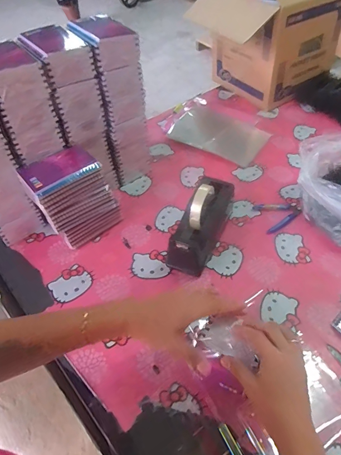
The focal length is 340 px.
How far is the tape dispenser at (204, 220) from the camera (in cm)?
70.8
